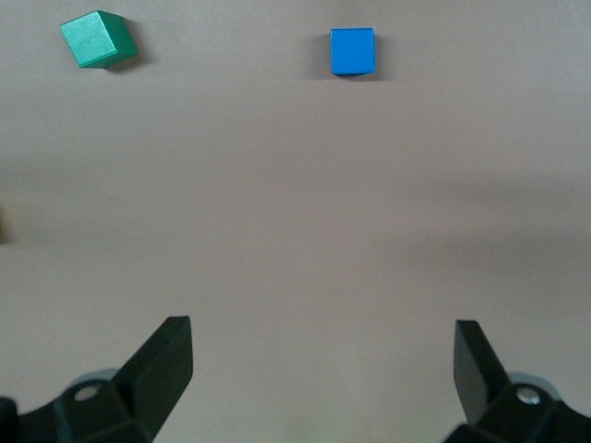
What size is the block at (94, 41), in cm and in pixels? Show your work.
Actual span ≈ 6.5 cm
Opposite edges: (72, 51), (126, 28)
Span in the image = √((126 − 72)² + (51 − 28)²) = 59 px
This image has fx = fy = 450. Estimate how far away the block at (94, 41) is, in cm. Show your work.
Depth = focal length × actual span / span in the image = 450 × 6.5 / 59 = 49.6 cm
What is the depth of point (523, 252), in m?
0.605
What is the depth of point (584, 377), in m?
0.646
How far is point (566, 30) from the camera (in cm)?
55.2
